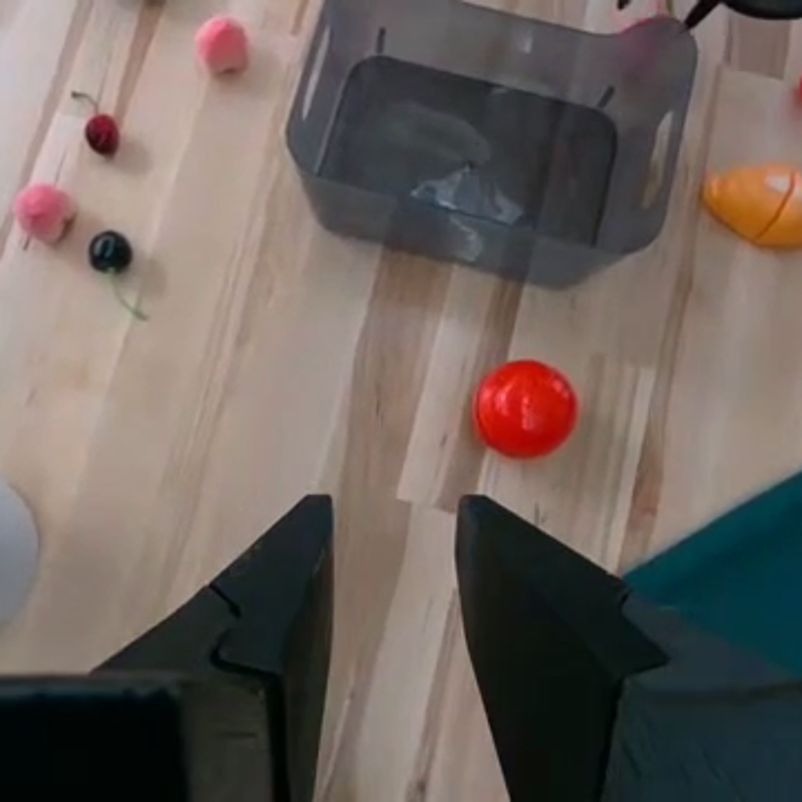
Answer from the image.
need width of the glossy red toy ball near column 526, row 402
That'd be about 5.3 cm.
